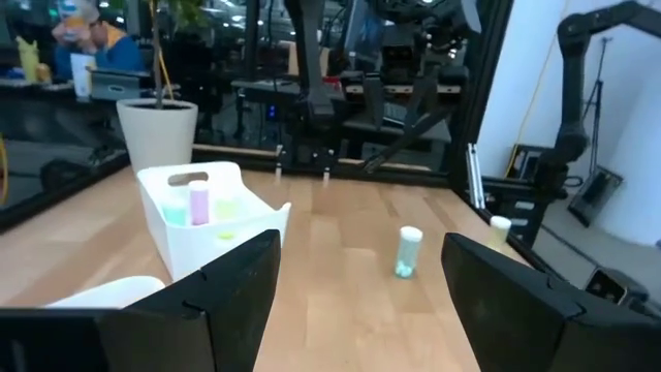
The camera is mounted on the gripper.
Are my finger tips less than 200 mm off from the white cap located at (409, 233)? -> No.
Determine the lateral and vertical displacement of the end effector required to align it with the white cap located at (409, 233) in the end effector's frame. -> 82 mm right, 134 mm down.
